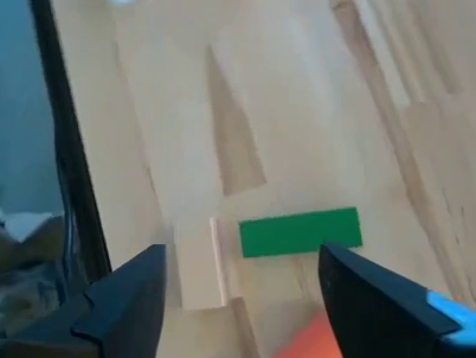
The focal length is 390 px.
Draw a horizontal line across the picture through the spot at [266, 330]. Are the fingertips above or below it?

above

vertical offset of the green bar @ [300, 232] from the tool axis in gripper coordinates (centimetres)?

down: 5.5

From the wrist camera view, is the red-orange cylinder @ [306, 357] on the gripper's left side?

nope

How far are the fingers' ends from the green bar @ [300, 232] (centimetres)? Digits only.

14.5

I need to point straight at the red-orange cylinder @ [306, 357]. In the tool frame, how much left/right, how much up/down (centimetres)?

right: 4.5, down: 11.6

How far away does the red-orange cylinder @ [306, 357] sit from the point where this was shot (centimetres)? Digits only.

22.7

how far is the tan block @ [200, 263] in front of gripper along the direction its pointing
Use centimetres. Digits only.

13.4

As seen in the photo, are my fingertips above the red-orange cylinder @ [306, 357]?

yep

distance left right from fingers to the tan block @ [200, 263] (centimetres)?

left: 1.8

